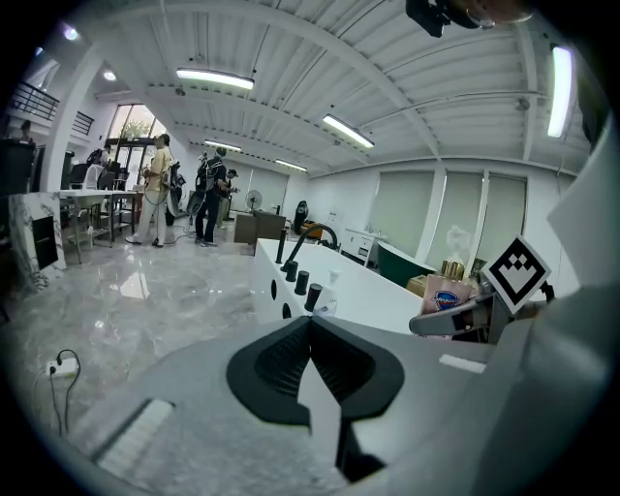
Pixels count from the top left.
I need to know which is nearer the camera, the point at column 396, row 325 or the point at column 332, row 218.
the point at column 396, row 325
I need to know which is nearer the camera, the point at column 202, row 293 or the point at column 273, row 134.
the point at column 202, row 293
I need to know which is nearer the camera, the point at column 341, row 149 or the point at column 188, row 280.
the point at column 188, row 280
